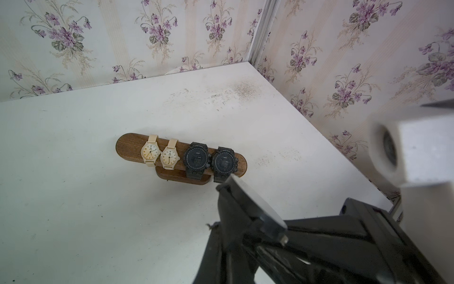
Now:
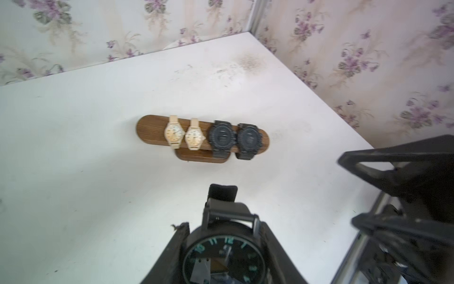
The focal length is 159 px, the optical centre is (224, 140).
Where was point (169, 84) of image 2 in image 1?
[163, 106]
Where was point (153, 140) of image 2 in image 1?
[130, 157]
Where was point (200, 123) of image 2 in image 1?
[178, 143]
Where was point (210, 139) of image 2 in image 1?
[184, 159]
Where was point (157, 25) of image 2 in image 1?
[160, 54]
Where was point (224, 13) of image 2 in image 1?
[225, 45]
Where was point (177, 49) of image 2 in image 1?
[177, 75]
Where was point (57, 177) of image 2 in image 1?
[39, 185]
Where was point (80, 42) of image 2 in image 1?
[89, 66]
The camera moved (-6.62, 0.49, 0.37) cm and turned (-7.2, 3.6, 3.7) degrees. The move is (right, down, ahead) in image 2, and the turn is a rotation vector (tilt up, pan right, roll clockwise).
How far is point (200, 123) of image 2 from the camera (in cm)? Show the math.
In image 1: (178, 143)
Lens distortion: small
With the camera's turn undone = (178, 143) rotated by (7.2, -3.6, -3.7) degrees = (166, 126)
Disparity in x = 166 - 200 = -34 px
Pixels from centre = 166 - 224 = -58 px
Depth = (focal length · move right - pixels from centre · move ahead) / disparity = (159 · (-6.62) - (-58) · 0.37) / (-34) = (-1052.58 - (-21.46)) / (-34) = -1031.12 / (-34) = 30.3 cm
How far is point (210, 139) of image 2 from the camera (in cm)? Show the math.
In image 1: (184, 159)
Lens distortion: small
With the camera's turn undone = (184, 159) rotated by (7.2, -3.6, -3.7) degrees = (174, 142)
Disparity in x = 174 - 210 = -36 px
Pixels from centre = 174 - 224 = -50 px
Depth = (focal length · move right - pixels from centre · move ahead) / disparity = (159 · (-6.62) - (-50) · 0.37) / (-36) = (-1052.58 - (-18.5)) / (-36) = -1034.08 / (-36) = 28.7 cm
